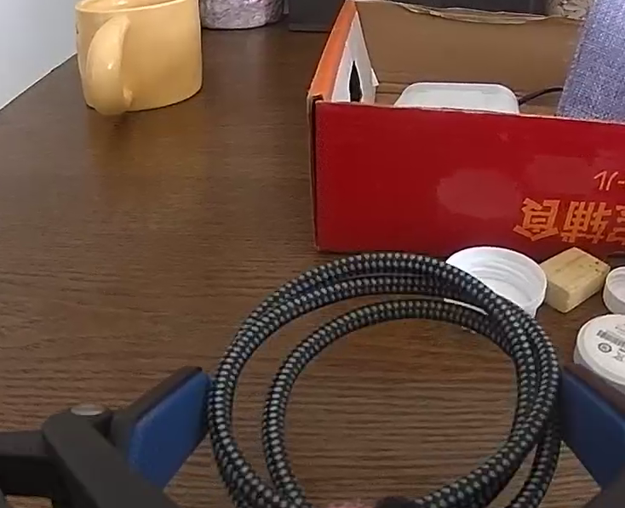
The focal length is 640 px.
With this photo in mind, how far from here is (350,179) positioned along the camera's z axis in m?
0.26

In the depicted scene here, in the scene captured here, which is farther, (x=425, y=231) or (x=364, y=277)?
(x=425, y=231)

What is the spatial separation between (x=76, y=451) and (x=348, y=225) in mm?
196

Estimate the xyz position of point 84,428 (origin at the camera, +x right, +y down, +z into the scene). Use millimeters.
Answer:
(-36, 27, 93)

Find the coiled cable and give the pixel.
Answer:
[388, 375]

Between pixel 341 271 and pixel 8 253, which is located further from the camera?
pixel 8 253

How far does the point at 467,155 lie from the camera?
9.58 inches

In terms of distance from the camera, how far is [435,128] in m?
0.24

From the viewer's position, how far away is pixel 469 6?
0.60m

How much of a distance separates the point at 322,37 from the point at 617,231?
436 millimetres

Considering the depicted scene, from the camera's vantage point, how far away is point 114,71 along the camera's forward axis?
37.8cm

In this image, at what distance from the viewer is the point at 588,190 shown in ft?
0.80

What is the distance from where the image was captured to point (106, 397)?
0.21 m

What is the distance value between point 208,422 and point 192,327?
104 millimetres

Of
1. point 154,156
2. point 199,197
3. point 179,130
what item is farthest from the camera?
point 179,130

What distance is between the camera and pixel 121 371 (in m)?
0.22

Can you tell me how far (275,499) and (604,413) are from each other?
6.5cm

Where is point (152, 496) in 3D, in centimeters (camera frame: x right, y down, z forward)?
(-2.1, 3.1, 7.5)
